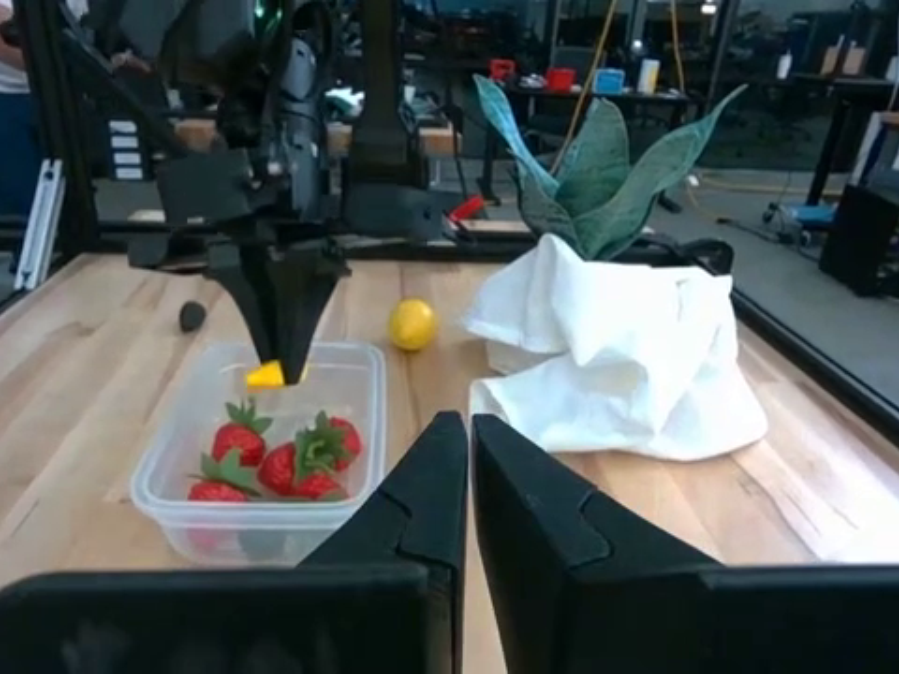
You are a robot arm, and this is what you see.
Question: If this photo were mirrored left-to-right, would the strawberry at [242, 433] appear on the right or left of the yellow lemon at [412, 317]?
Answer: Right

Question: If the yellow lemon is going to bump into the strawberry at [242, 433] by moving sideways, it has to move which way in the picture, left or right?
Answer: Left

Question: After turning the picture upside down, would the strawberry at [242, 433] end up nearer the top edge than the yellow lemon?
Answer: Yes

Question: Would it be a mistake to say the white cloth at [607, 334] is bigger than the yellow lemon?
Answer: No

